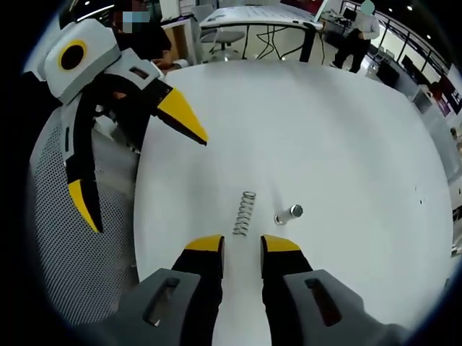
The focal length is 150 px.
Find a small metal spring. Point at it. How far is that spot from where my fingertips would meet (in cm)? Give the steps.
Where the fingertips would meet: pixel (241, 239), depth ≈ 12.5 cm
Small metal spring: pixel (247, 201), depth ≈ 18.1 cm
Forward = object depth − fingertip depth = 18.1 − 12.5 = 5.6 cm
Right of the fingertips ≈ 0.9 cm
Down from the fingertips ≈ -2.4 cm
Total distance = √(forward² + right² + down²) = √(5.6² + 0.9² + (-2.4)²) = 6.2 cm
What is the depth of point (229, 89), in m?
0.277
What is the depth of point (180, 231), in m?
0.165
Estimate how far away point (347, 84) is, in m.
0.311
